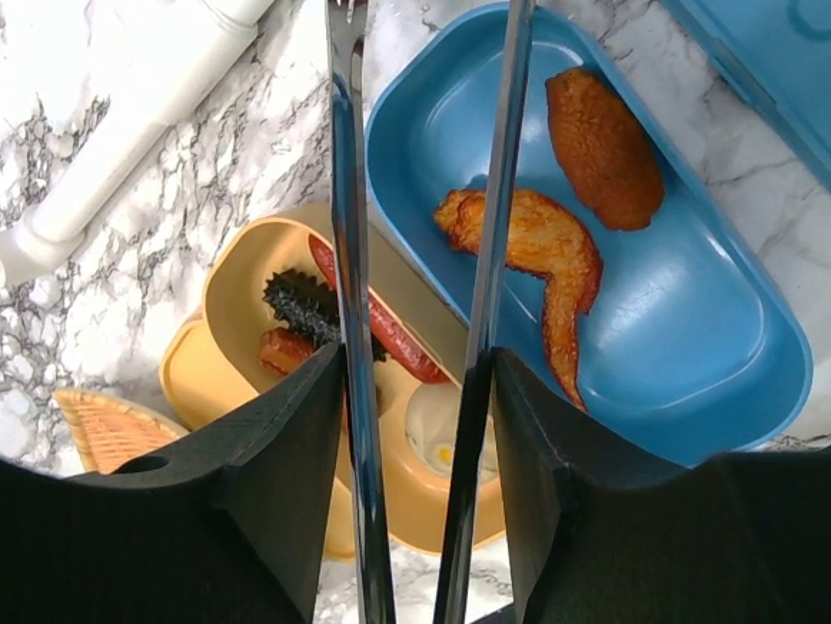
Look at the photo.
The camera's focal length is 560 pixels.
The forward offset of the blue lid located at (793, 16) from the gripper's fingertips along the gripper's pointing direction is 0.108 meters.
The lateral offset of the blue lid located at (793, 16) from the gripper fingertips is 0.124 meters right.
